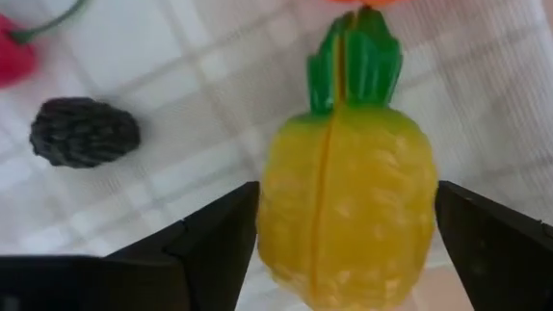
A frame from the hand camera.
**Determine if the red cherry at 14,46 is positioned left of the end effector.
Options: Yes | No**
Yes

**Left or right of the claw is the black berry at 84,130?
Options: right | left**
left

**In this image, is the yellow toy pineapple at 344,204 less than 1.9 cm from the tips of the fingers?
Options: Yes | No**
No

